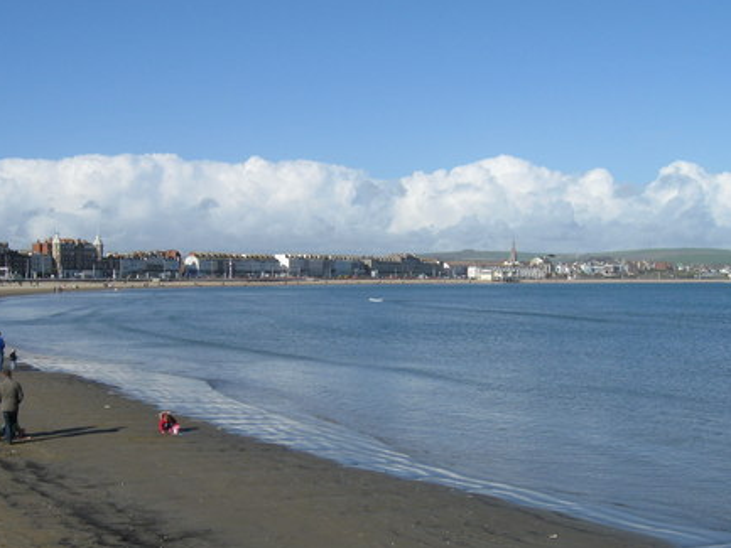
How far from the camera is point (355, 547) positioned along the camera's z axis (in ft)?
32.0

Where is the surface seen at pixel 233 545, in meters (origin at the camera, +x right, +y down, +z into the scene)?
(-1.44, 2.97, 9.63)

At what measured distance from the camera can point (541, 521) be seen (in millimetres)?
11428

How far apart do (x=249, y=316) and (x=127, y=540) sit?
6790 cm

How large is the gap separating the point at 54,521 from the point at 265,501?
283cm

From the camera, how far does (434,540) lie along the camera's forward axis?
10.2 meters

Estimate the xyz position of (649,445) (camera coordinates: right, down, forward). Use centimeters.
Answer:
(587, 358, 1864)

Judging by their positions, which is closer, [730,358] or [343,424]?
[343,424]

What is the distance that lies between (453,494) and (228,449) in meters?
4.64

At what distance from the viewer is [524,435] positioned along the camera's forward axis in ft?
63.7

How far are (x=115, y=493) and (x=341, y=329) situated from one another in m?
47.9

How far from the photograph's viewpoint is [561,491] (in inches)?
545

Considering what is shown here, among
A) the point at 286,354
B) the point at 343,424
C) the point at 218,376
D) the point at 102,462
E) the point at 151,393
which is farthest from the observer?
the point at 286,354

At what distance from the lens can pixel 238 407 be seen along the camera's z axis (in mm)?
22354

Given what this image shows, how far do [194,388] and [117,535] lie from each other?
1657 cm

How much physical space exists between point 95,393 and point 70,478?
10.8 metres

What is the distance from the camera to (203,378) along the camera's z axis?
29.4 m

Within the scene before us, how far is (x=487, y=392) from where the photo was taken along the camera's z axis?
27422mm

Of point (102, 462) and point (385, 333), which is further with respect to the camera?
point (385, 333)

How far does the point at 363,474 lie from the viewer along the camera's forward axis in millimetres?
14177

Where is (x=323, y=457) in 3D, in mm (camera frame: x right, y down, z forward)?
(-749, 3258, 15657)

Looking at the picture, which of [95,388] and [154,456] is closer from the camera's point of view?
[154,456]

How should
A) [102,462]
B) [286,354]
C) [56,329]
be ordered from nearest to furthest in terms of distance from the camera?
[102,462], [286,354], [56,329]
